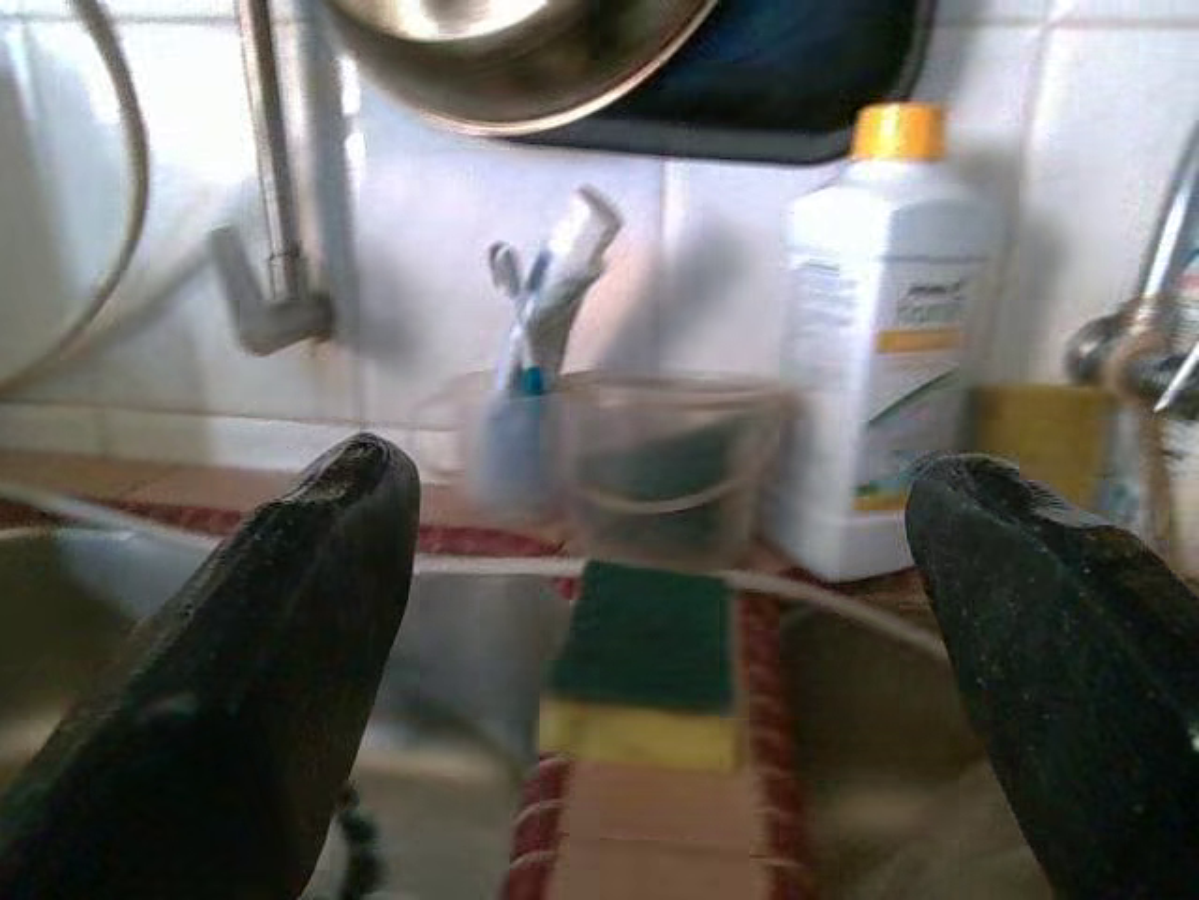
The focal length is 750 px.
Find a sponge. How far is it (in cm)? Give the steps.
Pixel: (639, 694)
Edge pixels: (556, 658), (732, 673)
Size in the image = √((732 − 556)² + (673 − 658)²) = 177 px
Physical size ≈ 6.4 cm
Depth = focal length × physical size / size in the image = 750 × 6.4 / 177 = 27.1 cm
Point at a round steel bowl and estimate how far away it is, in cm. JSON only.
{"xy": [484, 66], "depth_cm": 35.4}
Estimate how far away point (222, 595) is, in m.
0.063
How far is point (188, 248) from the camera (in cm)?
46.8
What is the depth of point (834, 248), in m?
0.348
